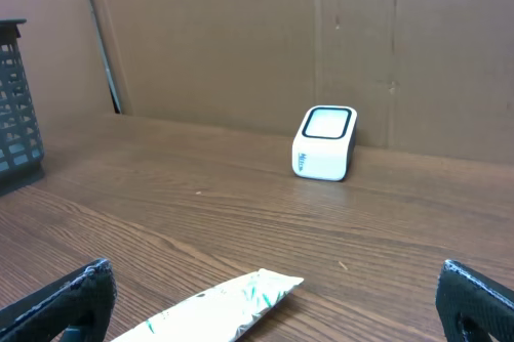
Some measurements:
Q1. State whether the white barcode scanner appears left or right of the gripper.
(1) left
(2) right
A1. (2)

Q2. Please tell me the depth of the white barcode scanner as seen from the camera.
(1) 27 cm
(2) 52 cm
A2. (2)

